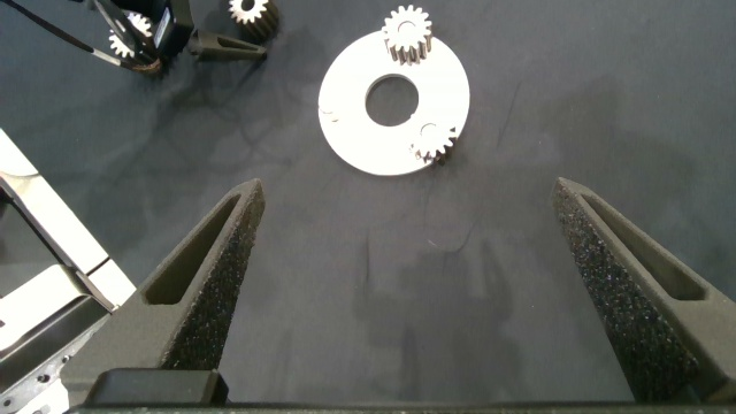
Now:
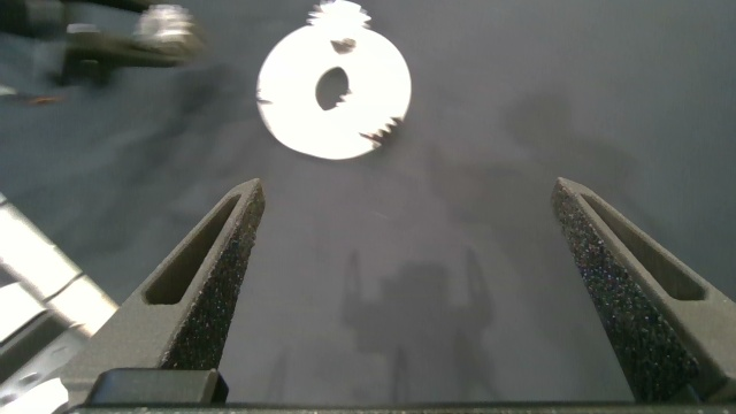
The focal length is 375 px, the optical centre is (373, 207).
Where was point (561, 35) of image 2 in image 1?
[650, 55]
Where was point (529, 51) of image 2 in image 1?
[609, 72]
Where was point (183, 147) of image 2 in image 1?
[225, 147]
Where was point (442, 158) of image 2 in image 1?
[498, 184]
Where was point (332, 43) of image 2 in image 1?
[391, 50]
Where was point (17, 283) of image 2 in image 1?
[59, 265]
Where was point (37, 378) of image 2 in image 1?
hidden
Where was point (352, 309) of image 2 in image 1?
[387, 336]
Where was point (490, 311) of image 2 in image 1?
[536, 356]
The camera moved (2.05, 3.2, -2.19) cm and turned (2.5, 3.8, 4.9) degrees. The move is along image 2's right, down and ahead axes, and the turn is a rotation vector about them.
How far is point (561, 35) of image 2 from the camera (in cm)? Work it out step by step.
Same point in image 1: (650, 55)
Lens distortion: small
Without the rotation = (650, 55) rotated by (-2.5, -3.8, -4.9) degrees = (597, 59)
Parallax in x = 597 − 561 = 36 px
Pixels from centre = 597 − 373 = 224 px
Depth = (focal length × move right − pixels from centre × move ahead) / parallax = (375 × 2.05 − 224 × (-2.19)) / 36 = (768.75 − (-490.56)) / 36 = 1259.31 / 36 = 35.0 cm
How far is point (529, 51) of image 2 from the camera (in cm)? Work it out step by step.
Same point in image 1: (609, 72)
Lens distortion: small
Without the rotation = (609, 72) rotated by (-2.5, -3.8, -4.9) degrees = (562, 77)
Parallax in x = 562 − 529 = 33 px
Pixels from centre = 562 − 373 = 189 px
Depth = (focal length × move right − pixels from centre × move ahead) / parallax = (375 × 2.05 − 189 × (-2.19)) / 33 = (768.75 − (-413.91)) / 33 = 1182.66 / 33 = 35.8 cm
